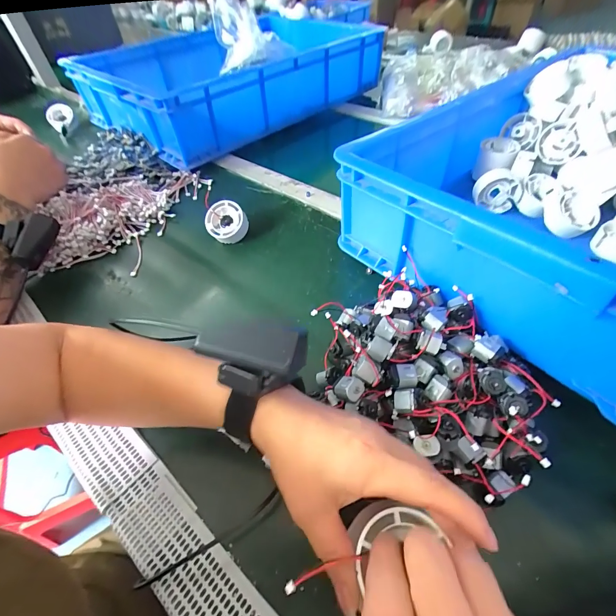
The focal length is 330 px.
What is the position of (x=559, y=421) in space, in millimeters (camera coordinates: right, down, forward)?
(216, 98, 281)

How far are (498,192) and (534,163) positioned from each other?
3.10 inches

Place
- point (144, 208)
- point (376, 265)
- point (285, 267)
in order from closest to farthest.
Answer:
point (376, 265) < point (285, 267) < point (144, 208)

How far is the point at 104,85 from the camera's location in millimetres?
589

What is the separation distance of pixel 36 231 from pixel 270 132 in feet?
1.551

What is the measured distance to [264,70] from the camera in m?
0.607

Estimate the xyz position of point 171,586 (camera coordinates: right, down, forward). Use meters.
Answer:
(-0.100, 0.203, 0.239)

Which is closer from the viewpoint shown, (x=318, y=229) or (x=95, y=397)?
(x=95, y=397)

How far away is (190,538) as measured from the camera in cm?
25.8

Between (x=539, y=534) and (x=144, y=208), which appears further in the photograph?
(x=144, y=208)

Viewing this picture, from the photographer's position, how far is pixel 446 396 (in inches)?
10.23

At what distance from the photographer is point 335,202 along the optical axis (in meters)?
0.500

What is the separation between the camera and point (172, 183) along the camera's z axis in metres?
0.578

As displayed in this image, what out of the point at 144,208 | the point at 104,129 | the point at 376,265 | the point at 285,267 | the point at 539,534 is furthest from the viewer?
the point at 104,129

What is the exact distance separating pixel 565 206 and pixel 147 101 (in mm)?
615

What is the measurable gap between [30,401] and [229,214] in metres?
0.324

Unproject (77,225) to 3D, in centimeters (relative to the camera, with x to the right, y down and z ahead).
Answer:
(-32.5, -11.7, 46.2)

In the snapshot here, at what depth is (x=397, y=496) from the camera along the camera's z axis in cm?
17.1

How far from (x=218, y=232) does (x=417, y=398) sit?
347mm

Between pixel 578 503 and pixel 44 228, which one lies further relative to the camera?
pixel 44 228

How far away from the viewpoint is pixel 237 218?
461 millimetres

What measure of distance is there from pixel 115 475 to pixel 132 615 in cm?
11.2

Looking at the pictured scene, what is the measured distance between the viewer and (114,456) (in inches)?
11.77
